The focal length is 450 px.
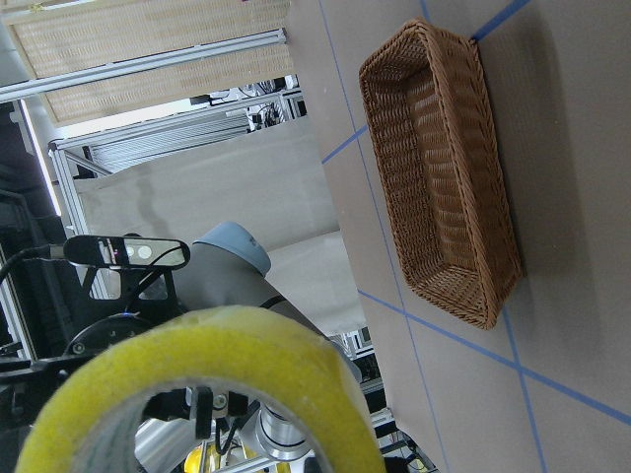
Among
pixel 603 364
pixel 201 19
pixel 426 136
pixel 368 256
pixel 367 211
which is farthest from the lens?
pixel 201 19

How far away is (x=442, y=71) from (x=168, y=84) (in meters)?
1.39

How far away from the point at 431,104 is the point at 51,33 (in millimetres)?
1379

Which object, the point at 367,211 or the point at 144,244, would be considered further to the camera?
the point at 367,211

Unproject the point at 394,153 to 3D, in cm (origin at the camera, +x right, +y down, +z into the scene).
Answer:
(11.8, -12.2, 67.8)

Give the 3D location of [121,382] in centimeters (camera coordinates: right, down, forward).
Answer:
(-5.0, 3.8, 11.7)

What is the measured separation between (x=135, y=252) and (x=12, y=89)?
3.809ft

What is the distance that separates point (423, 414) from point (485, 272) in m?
0.68

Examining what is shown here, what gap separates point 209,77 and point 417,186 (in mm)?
1167

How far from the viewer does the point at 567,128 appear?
41.0 cm

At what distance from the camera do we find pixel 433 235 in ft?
2.32

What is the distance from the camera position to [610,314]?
0.43 meters

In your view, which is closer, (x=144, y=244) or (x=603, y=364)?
(x=144, y=244)

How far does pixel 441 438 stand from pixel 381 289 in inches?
13.67

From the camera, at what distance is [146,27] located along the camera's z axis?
1464 millimetres

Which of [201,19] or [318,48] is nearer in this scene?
[318,48]

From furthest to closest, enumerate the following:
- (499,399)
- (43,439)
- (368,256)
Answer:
(368,256) → (499,399) → (43,439)

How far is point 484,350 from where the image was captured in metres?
0.71

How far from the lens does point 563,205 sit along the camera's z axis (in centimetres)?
44.6

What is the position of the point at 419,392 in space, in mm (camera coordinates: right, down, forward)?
(236, 359, 1034)

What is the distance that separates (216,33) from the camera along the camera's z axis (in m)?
1.47

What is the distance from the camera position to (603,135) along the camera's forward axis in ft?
1.23

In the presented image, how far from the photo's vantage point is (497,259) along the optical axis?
1.622 ft
